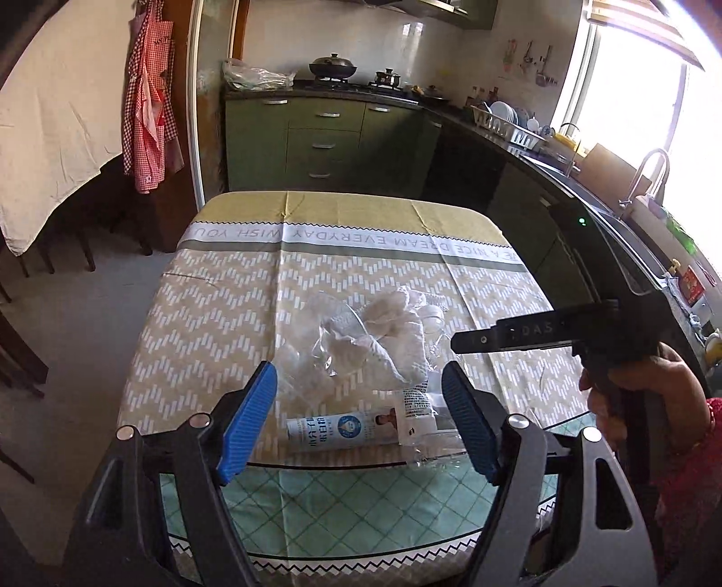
depth to the small white tube at (x=343, y=429): 8.1 in
3D distance between the small white tube at (x=343, y=429) and the surface at (x=216, y=179): 66.2 in
the table at (x=203, y=316) distance from lens: 11.1 in
camera-nearest of the surface at (x=198, y=105) and the surface at (x=167, y=213): the surface at (x=198, y=105)
